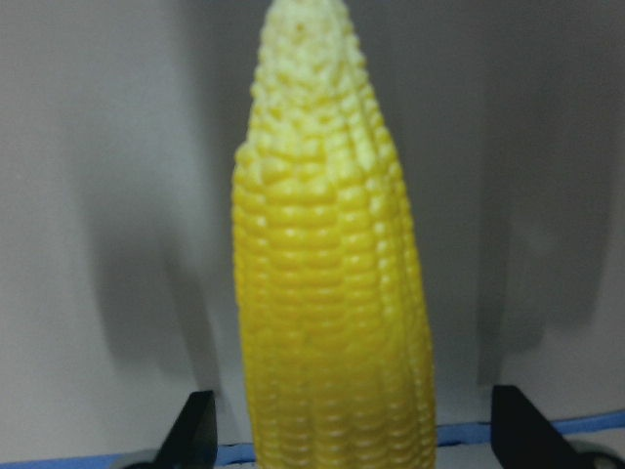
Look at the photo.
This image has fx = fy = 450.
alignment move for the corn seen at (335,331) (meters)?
0.008m to the left, 0.046m up
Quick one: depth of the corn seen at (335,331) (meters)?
0.091m
